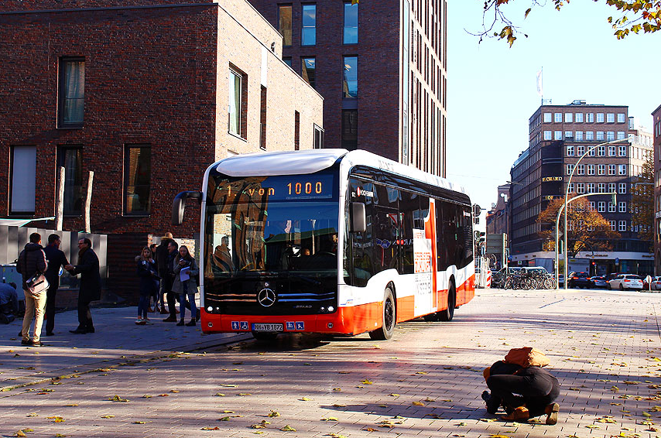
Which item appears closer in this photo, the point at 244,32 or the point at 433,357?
the point at 433,357

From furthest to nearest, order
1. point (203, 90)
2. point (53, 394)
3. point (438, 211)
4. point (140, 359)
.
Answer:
point (203, 90), point (438, 211), point (140, 359), point (53, 394)

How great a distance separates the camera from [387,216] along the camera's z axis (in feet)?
48.2

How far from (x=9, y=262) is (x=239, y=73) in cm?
1216

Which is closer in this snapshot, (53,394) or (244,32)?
(53,394)

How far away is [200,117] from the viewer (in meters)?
26.7

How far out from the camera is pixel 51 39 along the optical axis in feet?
90.8

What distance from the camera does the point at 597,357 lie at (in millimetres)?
12952

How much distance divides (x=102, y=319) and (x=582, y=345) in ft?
34.2

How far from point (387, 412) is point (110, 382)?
3780mm

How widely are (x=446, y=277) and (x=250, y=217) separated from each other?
7384mm

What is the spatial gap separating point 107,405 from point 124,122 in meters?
20.2

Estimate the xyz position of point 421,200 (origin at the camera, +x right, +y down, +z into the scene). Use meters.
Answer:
(1.86, -0.37, 17.07)

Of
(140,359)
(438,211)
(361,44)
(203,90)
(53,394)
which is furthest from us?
(361,44)

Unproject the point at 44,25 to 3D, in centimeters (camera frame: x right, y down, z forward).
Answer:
(-947, -642, 2776)

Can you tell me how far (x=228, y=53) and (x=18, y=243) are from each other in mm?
10504

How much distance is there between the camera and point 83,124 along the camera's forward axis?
2761cm

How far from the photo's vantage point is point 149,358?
487 inches

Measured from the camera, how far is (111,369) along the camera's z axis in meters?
11.2

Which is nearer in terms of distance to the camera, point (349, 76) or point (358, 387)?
point (358, 387)

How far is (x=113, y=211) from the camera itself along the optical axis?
2738 centimetres

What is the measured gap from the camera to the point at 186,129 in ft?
87.9

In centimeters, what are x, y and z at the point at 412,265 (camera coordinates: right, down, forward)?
(158, 89, 1614)
